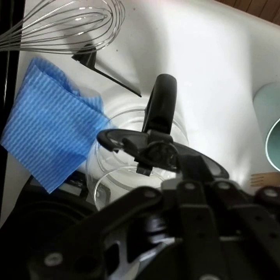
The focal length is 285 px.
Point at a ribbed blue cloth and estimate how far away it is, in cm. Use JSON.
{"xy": [55, 120], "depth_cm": 46.9}
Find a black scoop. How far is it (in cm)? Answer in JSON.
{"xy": [87, 56], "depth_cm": 40.3}
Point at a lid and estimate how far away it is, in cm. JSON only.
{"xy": [160, 153], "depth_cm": 23.8}
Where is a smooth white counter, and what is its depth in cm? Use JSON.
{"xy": [207, 58], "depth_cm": 39.7}
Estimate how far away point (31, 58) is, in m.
0.421
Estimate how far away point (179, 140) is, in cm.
44.7
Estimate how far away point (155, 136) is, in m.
0.259
